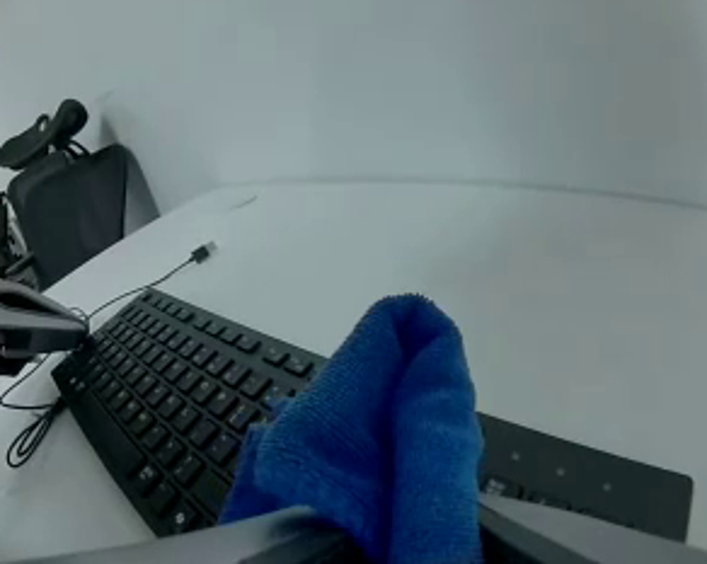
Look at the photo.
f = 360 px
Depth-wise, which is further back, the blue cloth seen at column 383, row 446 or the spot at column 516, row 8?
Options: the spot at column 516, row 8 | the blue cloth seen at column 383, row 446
the spot at column 516, row 8
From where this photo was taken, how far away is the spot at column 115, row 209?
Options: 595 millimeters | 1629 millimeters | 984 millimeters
984 millimeters
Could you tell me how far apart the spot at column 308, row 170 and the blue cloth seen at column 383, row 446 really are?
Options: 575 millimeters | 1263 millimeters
575 millimeters
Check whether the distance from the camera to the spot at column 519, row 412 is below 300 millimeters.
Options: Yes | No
Yes
